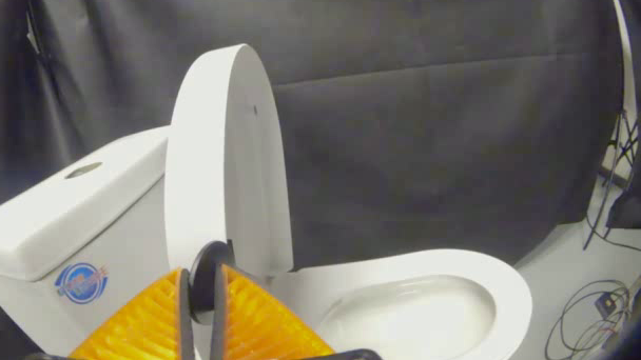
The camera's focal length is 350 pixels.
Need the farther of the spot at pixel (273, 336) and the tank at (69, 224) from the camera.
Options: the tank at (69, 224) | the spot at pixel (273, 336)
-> the tank at (69, 224)
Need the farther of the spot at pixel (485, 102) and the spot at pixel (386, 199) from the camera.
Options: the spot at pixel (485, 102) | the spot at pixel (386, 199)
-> the spot at pixel (386, 199)
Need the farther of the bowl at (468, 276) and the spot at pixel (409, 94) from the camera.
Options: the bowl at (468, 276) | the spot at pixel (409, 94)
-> the spot at pixel (409, 94)
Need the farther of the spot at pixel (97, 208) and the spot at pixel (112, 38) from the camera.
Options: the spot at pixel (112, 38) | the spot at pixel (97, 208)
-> the spot at pixel (112, 38)
